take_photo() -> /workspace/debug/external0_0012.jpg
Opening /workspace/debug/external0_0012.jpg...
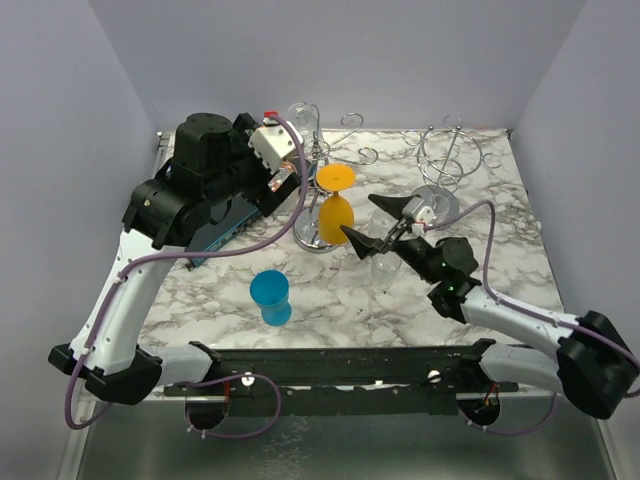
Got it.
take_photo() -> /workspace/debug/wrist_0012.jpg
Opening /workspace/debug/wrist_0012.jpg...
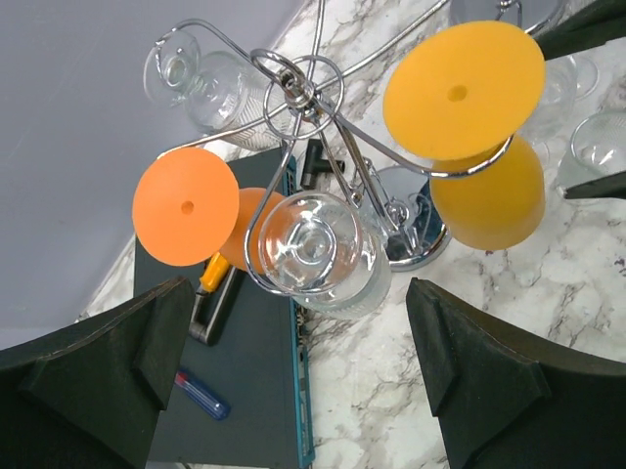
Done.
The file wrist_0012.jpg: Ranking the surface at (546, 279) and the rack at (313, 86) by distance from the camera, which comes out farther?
the surface at (546, 279)
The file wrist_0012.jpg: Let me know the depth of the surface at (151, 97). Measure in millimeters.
279 millimetres
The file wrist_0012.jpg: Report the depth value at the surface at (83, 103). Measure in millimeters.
534 millimetres
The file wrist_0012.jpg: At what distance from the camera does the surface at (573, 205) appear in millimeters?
456 millimetres
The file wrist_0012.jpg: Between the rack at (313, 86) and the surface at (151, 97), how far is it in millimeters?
127 millimetres
